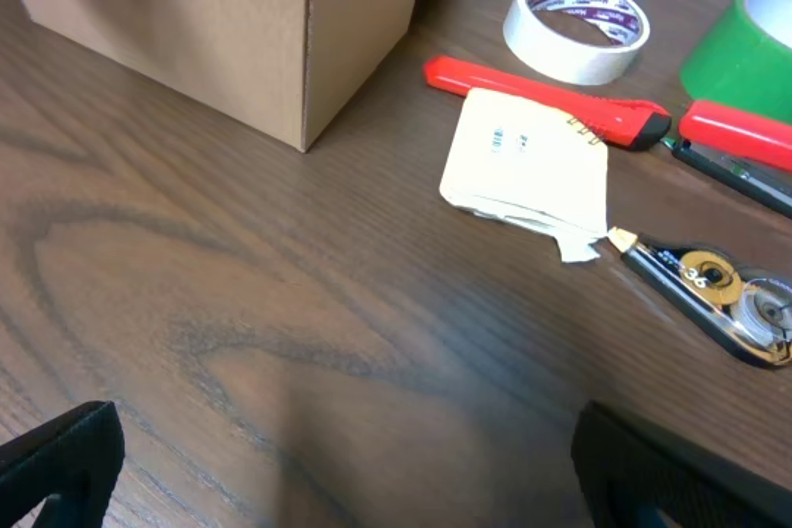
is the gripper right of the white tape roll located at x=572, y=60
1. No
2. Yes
1
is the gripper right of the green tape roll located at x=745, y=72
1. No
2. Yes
1
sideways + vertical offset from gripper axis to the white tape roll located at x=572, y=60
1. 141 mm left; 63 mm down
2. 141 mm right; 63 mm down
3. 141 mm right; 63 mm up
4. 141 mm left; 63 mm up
3
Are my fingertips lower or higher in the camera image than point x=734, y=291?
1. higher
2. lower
2
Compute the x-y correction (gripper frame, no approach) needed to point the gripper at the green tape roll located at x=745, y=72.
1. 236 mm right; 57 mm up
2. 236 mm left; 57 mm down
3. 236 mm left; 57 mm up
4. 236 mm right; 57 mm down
1
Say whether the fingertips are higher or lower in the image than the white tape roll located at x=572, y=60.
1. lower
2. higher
1
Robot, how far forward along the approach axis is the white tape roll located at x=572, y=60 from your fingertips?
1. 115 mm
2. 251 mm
2
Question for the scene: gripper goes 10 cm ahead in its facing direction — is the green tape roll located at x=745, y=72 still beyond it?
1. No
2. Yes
2
